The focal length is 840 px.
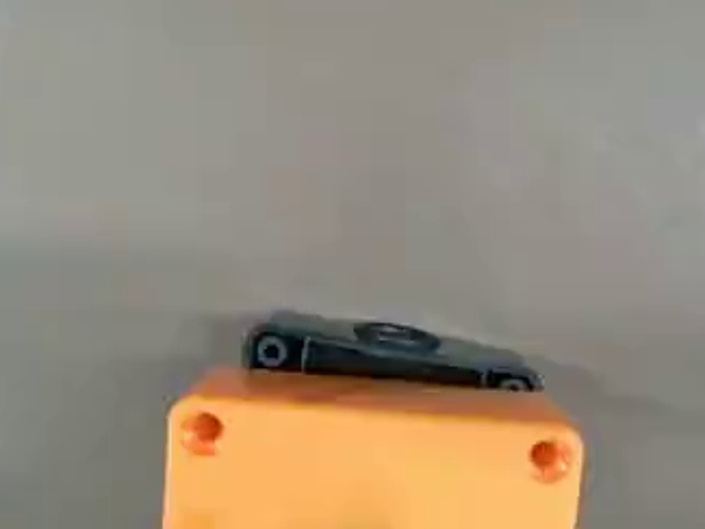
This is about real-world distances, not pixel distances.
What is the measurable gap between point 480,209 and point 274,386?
0.085 meters

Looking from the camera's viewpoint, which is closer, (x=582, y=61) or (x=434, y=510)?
(x=434, y=510)

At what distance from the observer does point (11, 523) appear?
0.234 meters

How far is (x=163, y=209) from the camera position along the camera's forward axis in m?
0.228

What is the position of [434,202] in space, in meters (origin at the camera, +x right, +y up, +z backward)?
(0.022, 0.016, -0.225)

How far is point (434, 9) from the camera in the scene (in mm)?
222

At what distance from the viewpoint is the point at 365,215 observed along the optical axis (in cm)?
22.6

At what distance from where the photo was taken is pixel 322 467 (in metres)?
0.152

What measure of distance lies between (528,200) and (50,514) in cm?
15.6

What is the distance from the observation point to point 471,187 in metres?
0.225

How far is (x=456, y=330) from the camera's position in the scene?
0.227 m

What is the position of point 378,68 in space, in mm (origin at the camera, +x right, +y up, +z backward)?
(7, 51, -224)

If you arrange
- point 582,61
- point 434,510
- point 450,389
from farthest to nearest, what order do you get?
point 582,61, point 450,389, point 434,510

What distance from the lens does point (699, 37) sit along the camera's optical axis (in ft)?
0.723

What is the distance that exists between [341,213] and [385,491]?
0.305ft

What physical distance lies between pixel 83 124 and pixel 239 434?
0.112 meters

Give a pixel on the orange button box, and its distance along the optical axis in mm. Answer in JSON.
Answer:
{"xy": [369, 493], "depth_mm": 152}

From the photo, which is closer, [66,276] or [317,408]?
[317,408]
